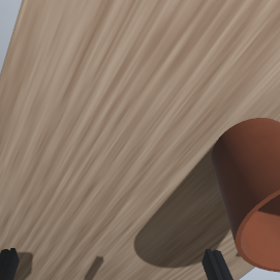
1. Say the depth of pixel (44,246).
26.3 cm
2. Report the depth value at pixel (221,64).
18.2 cm
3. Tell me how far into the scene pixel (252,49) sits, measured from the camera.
17.9 cm
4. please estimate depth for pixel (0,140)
19.0 cm
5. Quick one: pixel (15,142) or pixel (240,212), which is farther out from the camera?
Pixel (15,142)
